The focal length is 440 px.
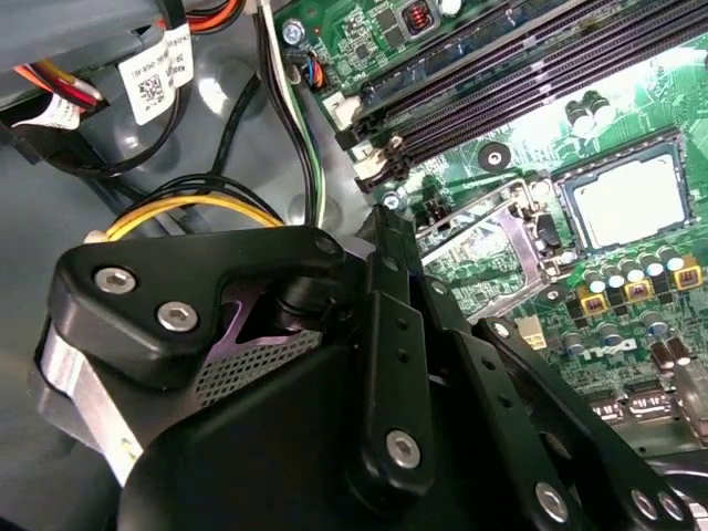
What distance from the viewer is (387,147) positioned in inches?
6.18

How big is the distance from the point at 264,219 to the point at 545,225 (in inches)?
4.43

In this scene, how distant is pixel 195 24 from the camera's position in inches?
4.80

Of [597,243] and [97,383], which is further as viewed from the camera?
[597,243]

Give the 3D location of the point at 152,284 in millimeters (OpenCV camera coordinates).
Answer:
(-35, 4, 76)

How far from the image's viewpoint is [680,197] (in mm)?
160

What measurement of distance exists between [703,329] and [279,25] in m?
0.224

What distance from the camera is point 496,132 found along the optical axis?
16.0 centimetres

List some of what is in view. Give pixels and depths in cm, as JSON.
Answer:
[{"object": "pale square chip", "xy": [631, 199], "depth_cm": 15.9}]

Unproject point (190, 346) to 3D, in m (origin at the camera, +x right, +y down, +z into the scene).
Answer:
(-0.026, 0.014, 0.070)

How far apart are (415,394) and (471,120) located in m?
0.111

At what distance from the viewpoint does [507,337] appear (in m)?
0.121

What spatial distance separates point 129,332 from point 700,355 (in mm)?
251

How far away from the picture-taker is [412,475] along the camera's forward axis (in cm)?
6.1

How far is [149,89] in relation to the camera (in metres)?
0.089

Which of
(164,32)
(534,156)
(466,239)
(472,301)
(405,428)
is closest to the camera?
(405,428)

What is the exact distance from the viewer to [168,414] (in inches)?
2.77
